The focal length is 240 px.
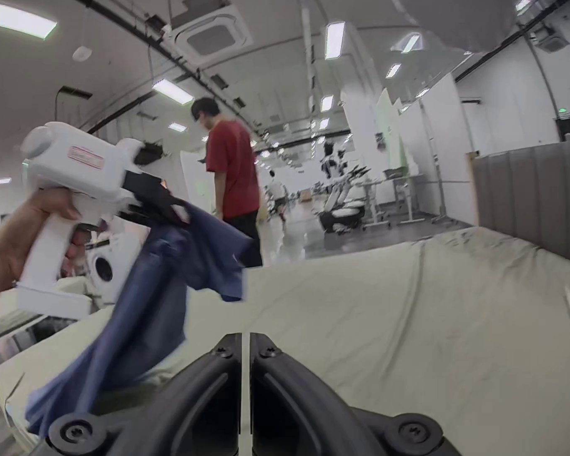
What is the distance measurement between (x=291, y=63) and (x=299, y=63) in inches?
10.83

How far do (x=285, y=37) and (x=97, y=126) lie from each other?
5.625m

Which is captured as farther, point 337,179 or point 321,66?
point 321,66

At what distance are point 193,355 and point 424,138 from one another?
3937mm

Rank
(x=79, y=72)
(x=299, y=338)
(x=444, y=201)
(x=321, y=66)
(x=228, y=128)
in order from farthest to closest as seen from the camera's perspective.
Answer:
(x=321, y=66), (x=79, y=72), (x=444, y=201), (x=228, y=128), (x=299, y=338)

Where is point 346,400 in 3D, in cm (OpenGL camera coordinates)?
(10.9, -26.7, -30.4)

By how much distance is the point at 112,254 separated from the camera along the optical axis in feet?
7.419

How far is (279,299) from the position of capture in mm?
765

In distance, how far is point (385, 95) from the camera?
3334 mm

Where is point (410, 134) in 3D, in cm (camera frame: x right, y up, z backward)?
(218.4, 158.1, -355.4)

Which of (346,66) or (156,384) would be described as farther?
(346,66)

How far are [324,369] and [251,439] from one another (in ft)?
0.621

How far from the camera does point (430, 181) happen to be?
3.335 m

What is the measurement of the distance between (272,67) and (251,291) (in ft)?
26.624

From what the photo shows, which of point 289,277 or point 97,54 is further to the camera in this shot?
point 97,54

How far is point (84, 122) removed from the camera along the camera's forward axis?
549.3 cm

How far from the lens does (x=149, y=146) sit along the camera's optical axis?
636.3 centimetres

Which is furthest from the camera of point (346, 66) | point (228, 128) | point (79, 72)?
point (346, 66)

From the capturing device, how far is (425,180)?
3501mm

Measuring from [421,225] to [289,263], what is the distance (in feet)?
9.585

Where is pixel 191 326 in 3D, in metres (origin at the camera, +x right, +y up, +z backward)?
(-0.285, -0.308, -0.654)

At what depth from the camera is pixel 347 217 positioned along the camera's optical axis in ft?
13.114

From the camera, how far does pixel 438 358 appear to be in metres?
0.333
